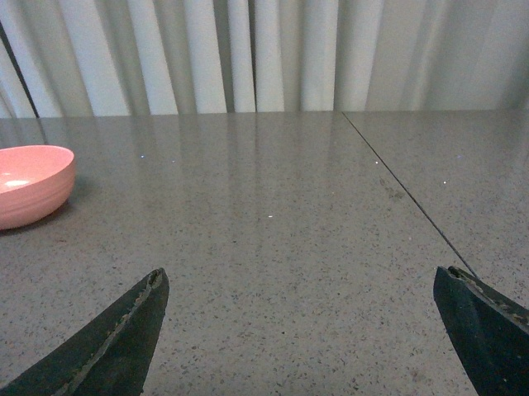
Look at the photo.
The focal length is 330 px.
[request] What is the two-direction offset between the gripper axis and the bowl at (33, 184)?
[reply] You'd move 8.9 inches to the left and 2.8 inches down.
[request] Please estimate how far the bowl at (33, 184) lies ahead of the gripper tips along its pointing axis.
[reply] Around 7.8 inches forward.
